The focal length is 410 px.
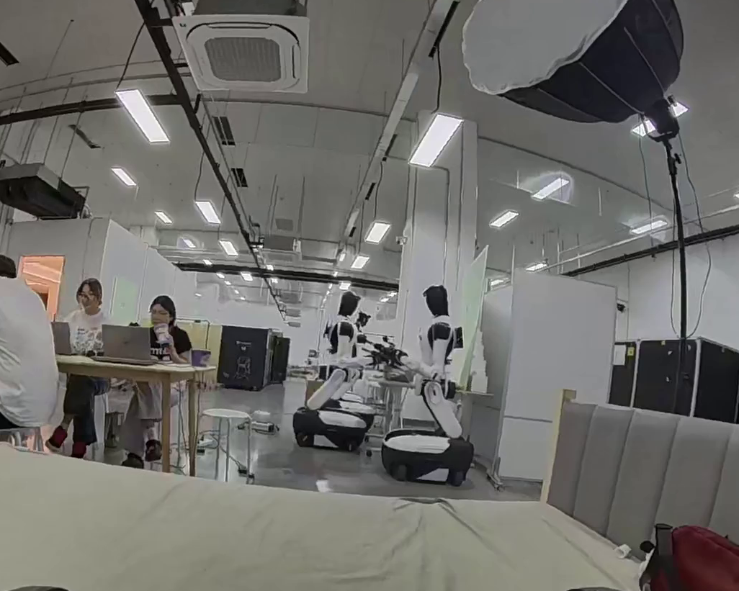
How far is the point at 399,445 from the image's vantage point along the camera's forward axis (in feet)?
9.609

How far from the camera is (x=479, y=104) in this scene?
6.084m

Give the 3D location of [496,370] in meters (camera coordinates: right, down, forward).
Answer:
(1.121, 0.616, 3.456)

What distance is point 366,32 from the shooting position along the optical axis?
15.751 feet

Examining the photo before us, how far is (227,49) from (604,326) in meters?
3.821

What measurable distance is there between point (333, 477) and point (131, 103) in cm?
423.0

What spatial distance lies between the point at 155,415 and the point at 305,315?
648.3 cm

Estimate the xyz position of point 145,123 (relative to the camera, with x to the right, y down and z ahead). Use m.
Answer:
(-2.457, -2.126, 4.084)

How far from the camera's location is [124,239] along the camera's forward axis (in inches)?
276.29

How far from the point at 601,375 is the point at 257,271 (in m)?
7.240

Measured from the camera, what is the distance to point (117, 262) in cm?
673.2

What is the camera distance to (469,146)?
6.677 metres

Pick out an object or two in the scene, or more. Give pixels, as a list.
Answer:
- red bag (709,569)

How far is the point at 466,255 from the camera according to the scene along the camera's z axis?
6.391 meters

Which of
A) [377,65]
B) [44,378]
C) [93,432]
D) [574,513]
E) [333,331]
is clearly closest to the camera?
[574,513]

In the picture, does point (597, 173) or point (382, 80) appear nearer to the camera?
point (382, 80)

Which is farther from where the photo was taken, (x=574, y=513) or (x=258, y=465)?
(x=258, y=465)

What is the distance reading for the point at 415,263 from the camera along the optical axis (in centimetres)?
639.5
